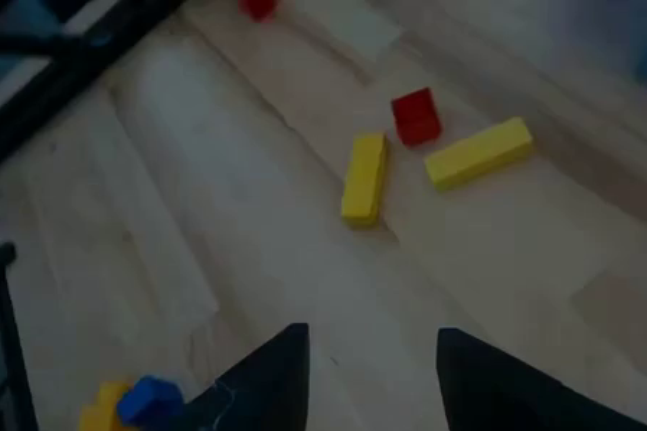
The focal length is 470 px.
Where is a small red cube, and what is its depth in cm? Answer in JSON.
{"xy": [418, 123], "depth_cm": 34.5}
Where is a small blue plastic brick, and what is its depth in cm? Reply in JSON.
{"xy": [152, 402], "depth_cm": 32.6}
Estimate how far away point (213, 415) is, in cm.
6.4
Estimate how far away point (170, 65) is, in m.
0.542
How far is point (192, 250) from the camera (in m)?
0.411
